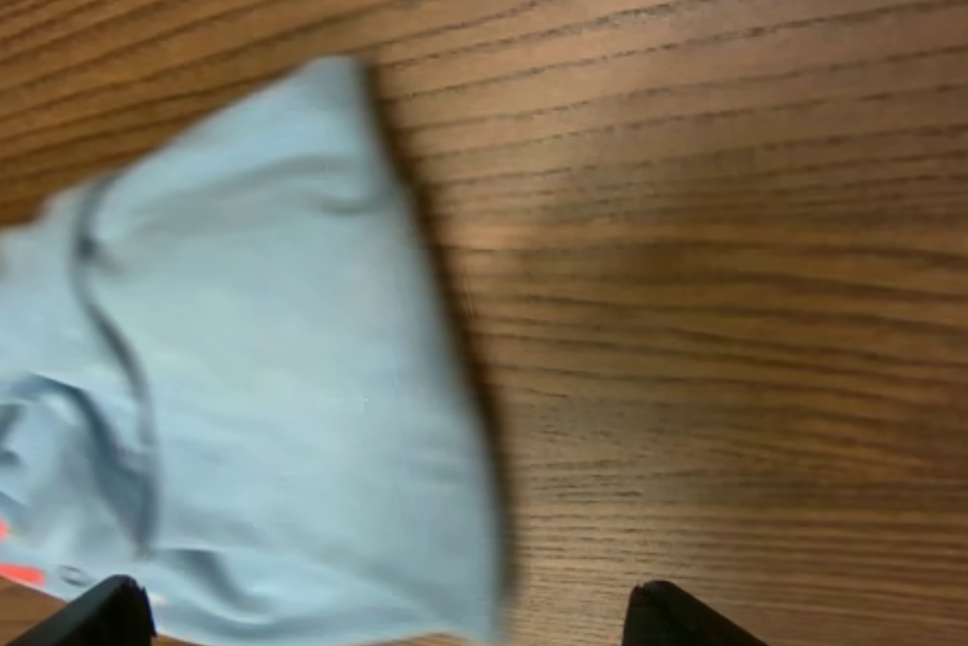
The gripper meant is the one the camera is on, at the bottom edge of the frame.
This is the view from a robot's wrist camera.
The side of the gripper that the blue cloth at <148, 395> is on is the left.
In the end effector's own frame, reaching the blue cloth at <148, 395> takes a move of 3.4 inches left, 1.8 inches down and 6.0 inches forward.
